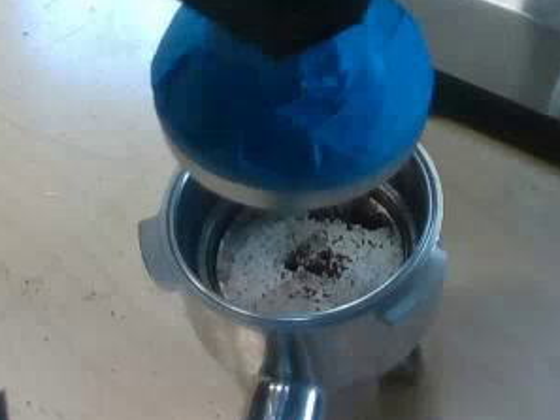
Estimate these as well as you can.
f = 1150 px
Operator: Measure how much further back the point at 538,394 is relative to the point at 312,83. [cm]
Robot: 8.7 centimeters
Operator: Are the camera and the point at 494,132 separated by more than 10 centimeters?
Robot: Yes
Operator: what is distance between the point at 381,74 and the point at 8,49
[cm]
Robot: 22.3 centimeters
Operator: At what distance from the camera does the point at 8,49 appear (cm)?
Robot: 39.1 centimeters
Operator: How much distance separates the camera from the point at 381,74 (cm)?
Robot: 19.9 centimeters
